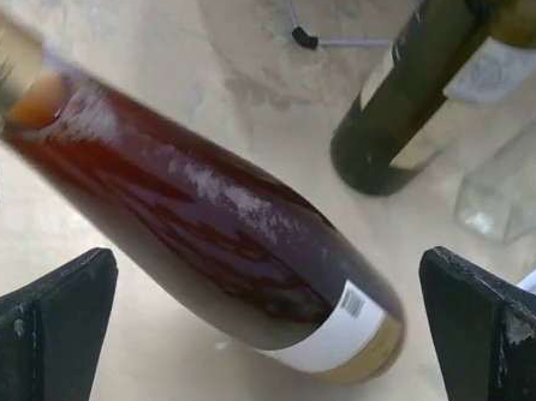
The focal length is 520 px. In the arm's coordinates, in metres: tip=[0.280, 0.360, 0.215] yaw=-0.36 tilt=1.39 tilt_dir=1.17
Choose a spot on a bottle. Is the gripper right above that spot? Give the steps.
Bottle: at (498, 10)
Spot straight below the gripper: (232, 318)
Offset right in the picture ≈ 0.120 m
Offset up in the picture ≈ 0.150 m
Picture right, in the arm's axes = (cos(yaw), sin(yaw)) = (cos(-0.36), sin(-0.36)) = (0.936, -0.352)
Picture up, in the arm's axes = (-sin(yaw), cos(yaw)) = (0.352, 0.936)
Move = offset right × picture right + offset up × picture up = 0.120 × (0.936, -0.352) + 0.150 × (0.352, 0.936) = (0.165, 0.098) m
Goal = tip + move = (0.280, 0.360) + (0.165, 0.098) = (0.445, 0.458) m
Length of the move = √(0.165² + 0.098²) = 0.192 m
Lined up (within 0.02 m)? 0.192 ≥ 0.02, so no
